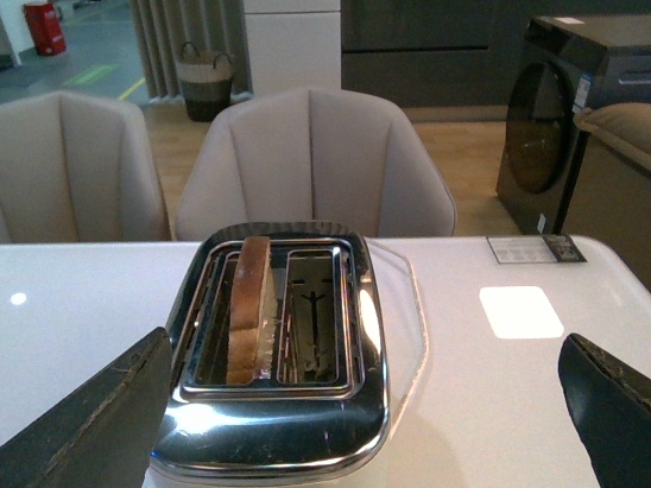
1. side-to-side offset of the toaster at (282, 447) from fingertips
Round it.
Left 3 cm.
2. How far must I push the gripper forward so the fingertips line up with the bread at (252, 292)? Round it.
Approximately 18 cm.
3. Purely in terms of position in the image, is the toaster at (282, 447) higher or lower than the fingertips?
Lower.
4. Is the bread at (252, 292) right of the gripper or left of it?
Left.
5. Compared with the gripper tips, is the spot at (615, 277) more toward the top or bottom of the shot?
Top.
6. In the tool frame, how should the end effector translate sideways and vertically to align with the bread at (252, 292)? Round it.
Left 6 cm; down 11 cm.
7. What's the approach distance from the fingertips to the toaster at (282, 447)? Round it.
Approximately 9 cm.
